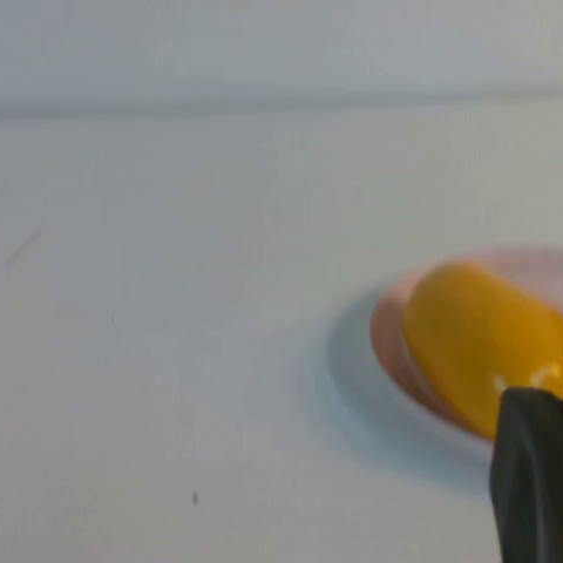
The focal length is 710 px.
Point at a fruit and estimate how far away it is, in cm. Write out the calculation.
Location: (481, 337)
Endpoints: (425, 375), (547, 305)
Span in pixels = sqrt((547 - 425)^2 + (375 - 305)^2) = 141 px
Actual span ≈ 6.4 cm
Distance from the camera = focal length * actual span / span in pixels = 710 * 6.4 / 141 = 32.2 cm
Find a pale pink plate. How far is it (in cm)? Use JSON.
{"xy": [551, 272], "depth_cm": 41.9}
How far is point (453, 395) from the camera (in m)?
0.30
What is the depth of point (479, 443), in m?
0.30
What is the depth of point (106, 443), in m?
0.32
